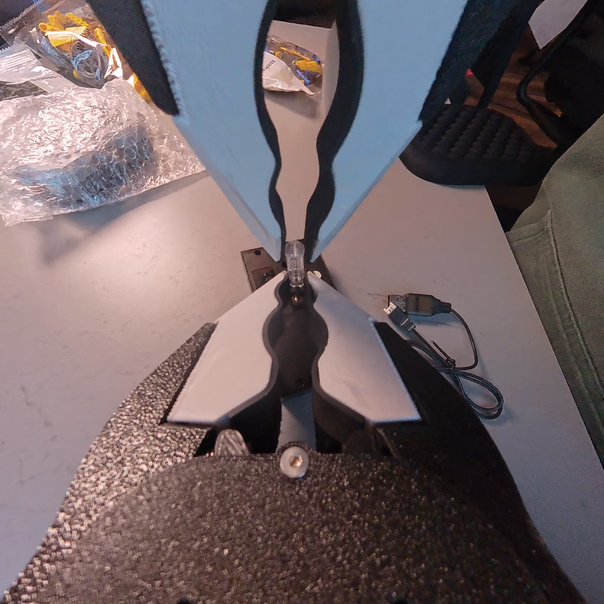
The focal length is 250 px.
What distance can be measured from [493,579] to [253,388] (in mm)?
57

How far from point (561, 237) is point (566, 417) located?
13.7 centimetres

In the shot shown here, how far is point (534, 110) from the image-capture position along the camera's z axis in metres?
1.152

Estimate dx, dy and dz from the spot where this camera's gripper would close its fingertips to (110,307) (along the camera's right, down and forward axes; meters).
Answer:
(-0.134, 0.018, 0.025)

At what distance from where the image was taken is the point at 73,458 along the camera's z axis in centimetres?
13.7

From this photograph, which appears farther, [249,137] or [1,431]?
[1,431]

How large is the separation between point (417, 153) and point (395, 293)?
0.168m

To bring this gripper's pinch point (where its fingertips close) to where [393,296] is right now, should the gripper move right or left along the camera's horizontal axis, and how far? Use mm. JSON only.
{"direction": "right", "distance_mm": 70}

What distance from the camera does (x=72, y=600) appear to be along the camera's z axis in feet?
0.120

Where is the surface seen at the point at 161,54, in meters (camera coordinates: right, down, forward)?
(-0.028, -0.050, 0.051)

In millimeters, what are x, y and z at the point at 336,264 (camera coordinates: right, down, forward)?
(29, -32, 213)

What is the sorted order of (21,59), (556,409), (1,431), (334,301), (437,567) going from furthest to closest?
1. (21,59)
2. (556,409)
3. (1,431)
4. (334,301)
5. (437,567)

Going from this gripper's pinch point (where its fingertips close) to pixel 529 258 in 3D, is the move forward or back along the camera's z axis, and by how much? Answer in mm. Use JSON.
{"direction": "forward", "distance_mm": 77}

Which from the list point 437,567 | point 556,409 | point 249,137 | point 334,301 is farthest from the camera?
point 556,409

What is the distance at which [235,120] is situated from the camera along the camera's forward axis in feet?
0.201

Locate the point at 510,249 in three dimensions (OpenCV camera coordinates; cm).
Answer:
(19.5, -4.9, 23.7)

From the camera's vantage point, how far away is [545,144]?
153.7 centimetres

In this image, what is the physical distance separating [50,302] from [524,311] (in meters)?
0.358

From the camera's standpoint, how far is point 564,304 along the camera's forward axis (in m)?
0.192

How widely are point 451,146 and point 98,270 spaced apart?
1.165ft

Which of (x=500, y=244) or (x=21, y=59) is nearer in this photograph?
(x=500, y=244)

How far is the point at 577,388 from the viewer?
0.589ft

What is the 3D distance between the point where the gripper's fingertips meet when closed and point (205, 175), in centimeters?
17.0

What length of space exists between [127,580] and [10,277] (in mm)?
237

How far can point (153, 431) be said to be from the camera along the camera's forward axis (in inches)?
2.42

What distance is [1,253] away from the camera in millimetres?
188
